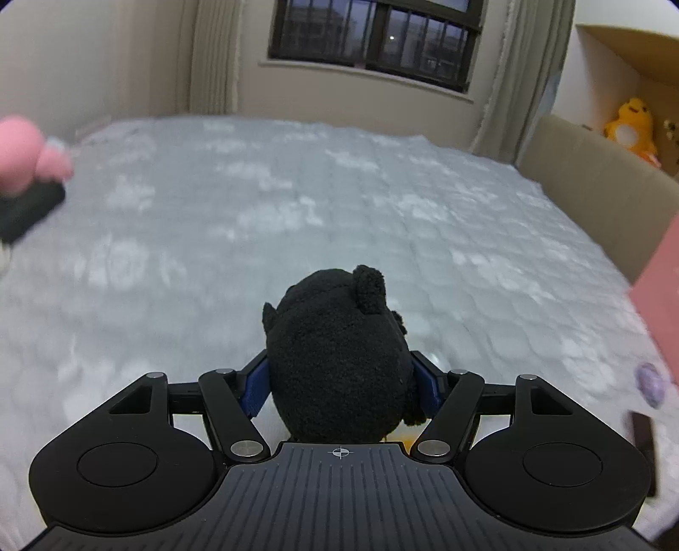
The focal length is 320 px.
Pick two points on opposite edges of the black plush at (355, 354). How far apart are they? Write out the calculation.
Physical size ≈ 5.6 cm
Edges: (270, 374), (406, 343)
Size in pixels = sqrt((406 - 270)^2 + (374 - 343)^2) = 139 px
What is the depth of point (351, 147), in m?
0.963
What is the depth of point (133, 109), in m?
1.219
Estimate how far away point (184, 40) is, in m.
1.413
